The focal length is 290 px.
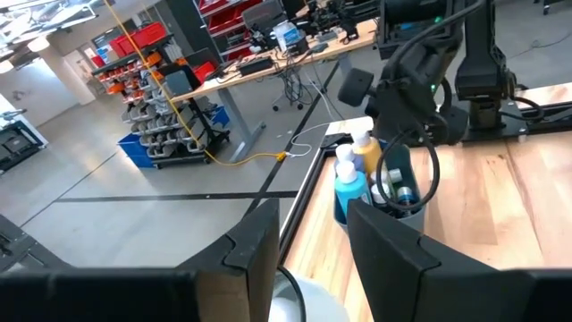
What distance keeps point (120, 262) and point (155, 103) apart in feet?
4.76

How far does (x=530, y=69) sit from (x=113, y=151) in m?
5.31

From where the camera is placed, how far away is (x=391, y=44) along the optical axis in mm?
333

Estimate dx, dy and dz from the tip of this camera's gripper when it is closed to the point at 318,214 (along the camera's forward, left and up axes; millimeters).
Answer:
(508, -54, -89)

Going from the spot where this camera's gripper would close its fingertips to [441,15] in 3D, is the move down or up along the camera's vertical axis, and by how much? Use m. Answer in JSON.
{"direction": "up", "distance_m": 0.182}

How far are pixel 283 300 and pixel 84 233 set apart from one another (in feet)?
10.82

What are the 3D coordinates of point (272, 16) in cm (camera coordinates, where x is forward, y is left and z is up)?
(300.0, 16.9, 153.2)

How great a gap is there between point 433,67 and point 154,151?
3467 millimetres

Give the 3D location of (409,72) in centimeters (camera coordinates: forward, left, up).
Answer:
(29.8, -12.6, 9.5)

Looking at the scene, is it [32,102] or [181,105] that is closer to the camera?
[181,105]

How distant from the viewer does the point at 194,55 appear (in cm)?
262.6

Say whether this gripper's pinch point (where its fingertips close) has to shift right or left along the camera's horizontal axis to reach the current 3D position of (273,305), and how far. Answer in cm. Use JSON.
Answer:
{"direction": "left", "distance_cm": 2.5}

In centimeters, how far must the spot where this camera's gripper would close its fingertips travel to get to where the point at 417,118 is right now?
28.3

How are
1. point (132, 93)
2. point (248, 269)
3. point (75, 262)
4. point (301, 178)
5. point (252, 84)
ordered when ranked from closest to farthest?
point (248, 269) < point (301, 178) < point (75, 262) < point (132, 93) < point (252, 84)

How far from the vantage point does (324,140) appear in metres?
0.81

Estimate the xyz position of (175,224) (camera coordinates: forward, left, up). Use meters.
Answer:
(2.378, 0.931, -0.506)

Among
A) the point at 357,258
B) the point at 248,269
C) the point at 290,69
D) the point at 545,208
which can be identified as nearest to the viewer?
the point at 248,269

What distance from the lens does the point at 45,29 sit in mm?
4806

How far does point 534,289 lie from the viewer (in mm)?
35

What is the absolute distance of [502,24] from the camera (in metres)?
3.16

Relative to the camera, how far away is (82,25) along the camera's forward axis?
16.629ft

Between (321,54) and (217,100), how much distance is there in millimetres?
2006

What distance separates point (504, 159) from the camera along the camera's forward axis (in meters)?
0.54

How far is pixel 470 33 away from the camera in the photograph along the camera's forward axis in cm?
50.2

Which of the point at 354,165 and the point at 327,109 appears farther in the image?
the point at 327,109

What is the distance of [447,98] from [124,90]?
334.7cm

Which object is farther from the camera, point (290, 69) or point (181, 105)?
point (181, 105)
